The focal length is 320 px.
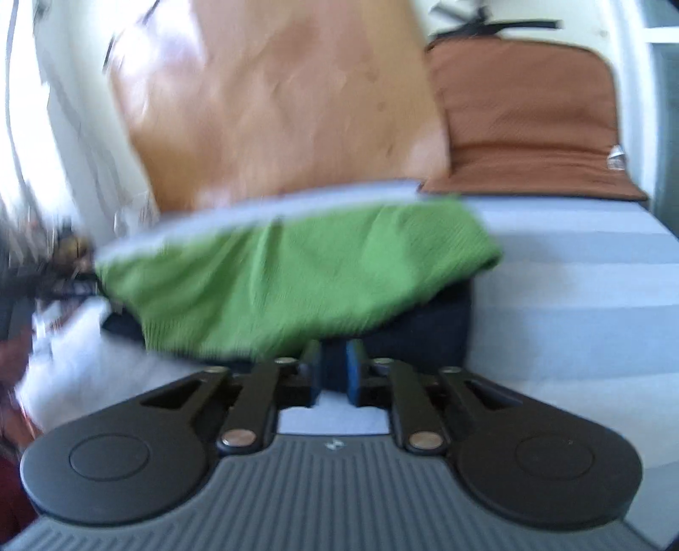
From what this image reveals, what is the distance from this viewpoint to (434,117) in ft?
1.414

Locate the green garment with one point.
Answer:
(297, 276)

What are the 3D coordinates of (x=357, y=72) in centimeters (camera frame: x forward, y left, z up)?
(44.8, -2.8, 34.9)

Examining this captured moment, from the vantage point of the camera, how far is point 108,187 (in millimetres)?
807

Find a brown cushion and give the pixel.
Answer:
[531,127]

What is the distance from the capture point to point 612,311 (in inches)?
6.27

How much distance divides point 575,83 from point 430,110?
0.260 m

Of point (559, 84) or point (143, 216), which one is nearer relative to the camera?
point (559, 84)

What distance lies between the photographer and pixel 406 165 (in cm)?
47.5

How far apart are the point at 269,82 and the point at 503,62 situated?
16.20 inches

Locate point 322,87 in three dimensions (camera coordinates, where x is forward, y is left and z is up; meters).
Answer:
(0.478, 0.032, 0.336)

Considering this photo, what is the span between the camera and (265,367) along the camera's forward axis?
9.2cm

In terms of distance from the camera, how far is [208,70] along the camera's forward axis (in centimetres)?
51.0

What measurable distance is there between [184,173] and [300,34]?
40.0cm

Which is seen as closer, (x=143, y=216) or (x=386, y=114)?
(x=386, y=114)

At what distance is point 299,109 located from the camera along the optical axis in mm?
507

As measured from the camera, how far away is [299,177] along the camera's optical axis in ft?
1.820

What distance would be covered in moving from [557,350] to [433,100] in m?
0.419

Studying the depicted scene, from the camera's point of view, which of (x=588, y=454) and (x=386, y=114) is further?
(x=386, y=114)
